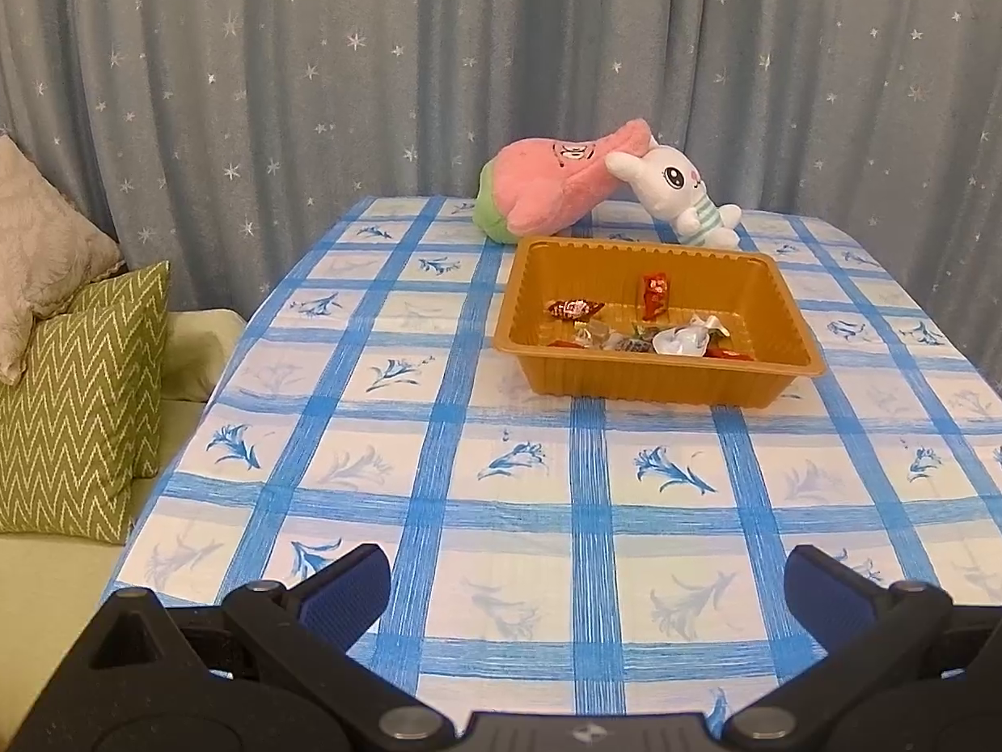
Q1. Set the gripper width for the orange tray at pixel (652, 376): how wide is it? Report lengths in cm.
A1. Approx. 27.6 cm.

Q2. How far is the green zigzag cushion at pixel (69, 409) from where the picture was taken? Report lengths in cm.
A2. Approx. 66.9 cm.

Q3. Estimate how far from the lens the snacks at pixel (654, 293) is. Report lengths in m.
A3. Approx. 0.610 m.

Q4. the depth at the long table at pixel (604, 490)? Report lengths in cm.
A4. Approx. 43.8 cm.

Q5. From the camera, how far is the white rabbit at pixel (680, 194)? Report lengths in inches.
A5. Approx. 27.4 in.

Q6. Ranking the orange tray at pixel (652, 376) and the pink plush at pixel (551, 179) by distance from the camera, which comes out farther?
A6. The pink plush.

